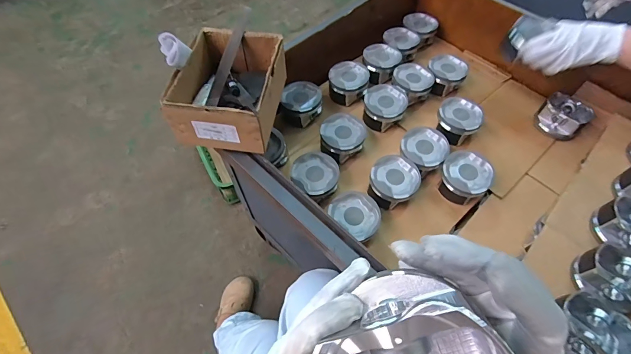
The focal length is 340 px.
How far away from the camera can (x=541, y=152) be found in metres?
0.713

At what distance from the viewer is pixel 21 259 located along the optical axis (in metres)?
1.108

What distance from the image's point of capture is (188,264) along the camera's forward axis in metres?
1.139

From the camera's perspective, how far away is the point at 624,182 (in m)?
0.583

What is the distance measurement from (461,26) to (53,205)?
1.468 m

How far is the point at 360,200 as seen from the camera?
23.75 inches

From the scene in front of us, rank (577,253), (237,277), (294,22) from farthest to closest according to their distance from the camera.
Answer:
(294,22) > (237,277) > (577,253)

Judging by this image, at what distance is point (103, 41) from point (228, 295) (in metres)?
1.526

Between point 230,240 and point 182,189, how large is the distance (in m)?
0.287

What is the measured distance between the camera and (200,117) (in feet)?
1.611

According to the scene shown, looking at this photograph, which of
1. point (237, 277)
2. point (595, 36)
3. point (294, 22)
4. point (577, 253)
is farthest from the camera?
point (294, 22)

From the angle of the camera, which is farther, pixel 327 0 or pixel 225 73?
pixel 327 0

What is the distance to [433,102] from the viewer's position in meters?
0.795

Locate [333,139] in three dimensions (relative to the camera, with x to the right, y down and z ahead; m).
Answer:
(0.036, -0.075, 0.675)

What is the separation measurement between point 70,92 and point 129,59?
0.991 feet

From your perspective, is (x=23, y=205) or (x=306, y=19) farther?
(x=306, y=19)

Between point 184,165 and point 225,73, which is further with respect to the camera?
point 184,165

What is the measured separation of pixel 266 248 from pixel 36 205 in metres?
0.854

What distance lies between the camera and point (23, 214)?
1189mm

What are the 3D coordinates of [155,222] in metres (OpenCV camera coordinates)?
(-0.581, 0.164, 1.217)

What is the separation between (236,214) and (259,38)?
0.769 m

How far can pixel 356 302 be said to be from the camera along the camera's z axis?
183mm

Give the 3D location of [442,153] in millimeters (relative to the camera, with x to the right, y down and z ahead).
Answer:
(247, -45, 654)
